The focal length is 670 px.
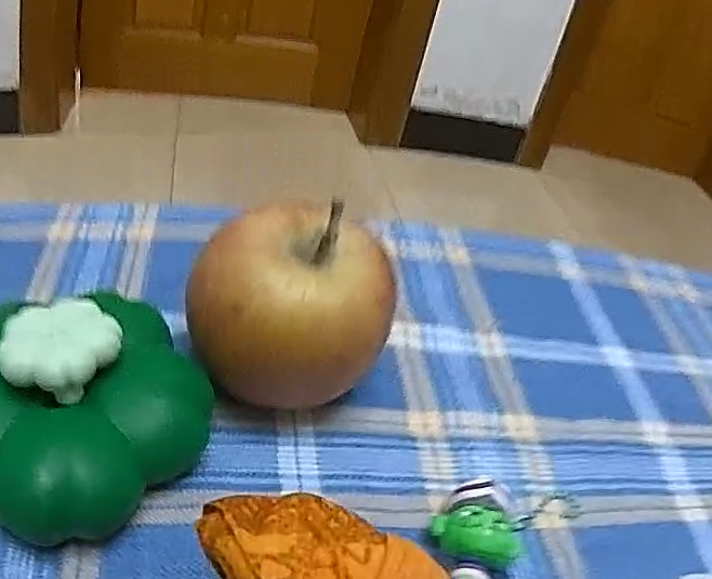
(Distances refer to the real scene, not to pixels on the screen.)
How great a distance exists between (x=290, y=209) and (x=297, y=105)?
5.748 ft

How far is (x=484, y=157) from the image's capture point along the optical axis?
1.858 m

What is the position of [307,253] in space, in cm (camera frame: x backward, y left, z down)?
(-20.7, 1.5, -1.1)

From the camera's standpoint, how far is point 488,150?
1845 mm

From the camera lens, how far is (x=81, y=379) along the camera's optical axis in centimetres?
17.6

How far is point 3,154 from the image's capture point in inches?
57.01

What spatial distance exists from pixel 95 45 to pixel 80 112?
0.680 feet

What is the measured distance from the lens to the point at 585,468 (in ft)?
0.765

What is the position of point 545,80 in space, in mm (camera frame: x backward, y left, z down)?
(-1738, -511, -597)

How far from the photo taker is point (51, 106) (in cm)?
155.5

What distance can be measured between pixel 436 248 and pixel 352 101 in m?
1.623

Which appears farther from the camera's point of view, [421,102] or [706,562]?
[421,102]

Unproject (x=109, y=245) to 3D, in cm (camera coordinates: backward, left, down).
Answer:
(-28.8, 11.1, -2.3)

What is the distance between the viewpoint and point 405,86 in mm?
1686

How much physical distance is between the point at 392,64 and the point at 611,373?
150.1 cm

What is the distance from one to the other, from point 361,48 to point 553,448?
1728 mm

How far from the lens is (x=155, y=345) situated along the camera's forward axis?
20.4cm

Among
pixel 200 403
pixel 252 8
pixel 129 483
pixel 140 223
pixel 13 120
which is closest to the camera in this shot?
pixel 129 483

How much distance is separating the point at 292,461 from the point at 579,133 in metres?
2.119

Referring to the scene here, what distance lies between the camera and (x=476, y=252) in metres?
0.339

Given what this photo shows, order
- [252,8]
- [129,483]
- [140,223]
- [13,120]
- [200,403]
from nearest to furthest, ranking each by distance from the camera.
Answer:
1. [129,483]
2. [200,403]
3. [140,223]
4. [13,120]
5. [252,8]

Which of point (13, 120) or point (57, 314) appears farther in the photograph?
point (13, 120)

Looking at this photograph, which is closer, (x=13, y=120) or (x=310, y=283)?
(x=310, y=283)
